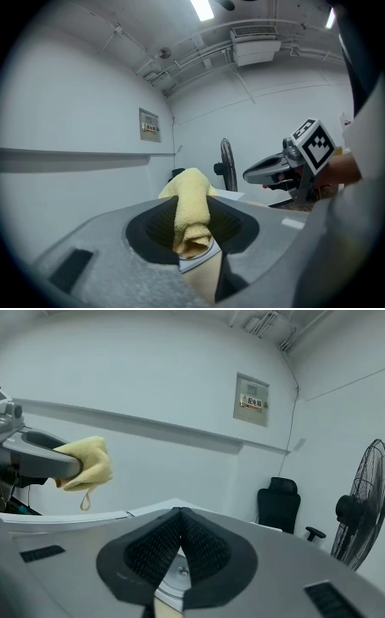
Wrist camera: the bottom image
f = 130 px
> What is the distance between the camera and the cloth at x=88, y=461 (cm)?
Looks like 14.2 cm.
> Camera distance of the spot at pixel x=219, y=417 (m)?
Around 1.247 m.
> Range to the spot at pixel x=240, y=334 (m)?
Estimated at 1.205 m.
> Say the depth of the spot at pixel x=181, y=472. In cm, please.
Around 134.5 cm.
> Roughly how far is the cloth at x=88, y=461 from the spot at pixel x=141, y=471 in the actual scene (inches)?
roughly 46.5 in
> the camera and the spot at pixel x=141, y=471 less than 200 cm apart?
Yes
